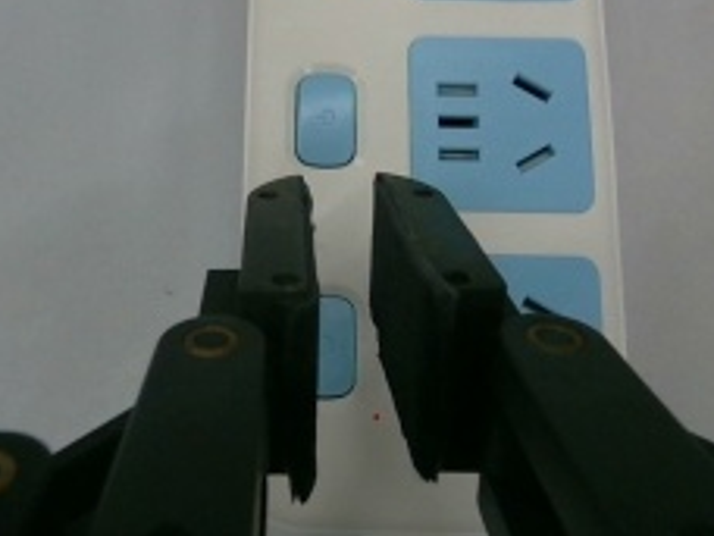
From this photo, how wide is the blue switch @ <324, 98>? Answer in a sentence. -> The estimated width of the blue switch @ <324, 98> is 1.2 cm.
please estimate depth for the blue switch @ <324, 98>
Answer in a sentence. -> In this image, the depth of the blue switch @ <324, 98> is roughly 13.4 cm.
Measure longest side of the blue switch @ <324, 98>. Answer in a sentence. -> The true length of the blue switch @ <324, 98>, not its pixel size, is 1.9 cm.
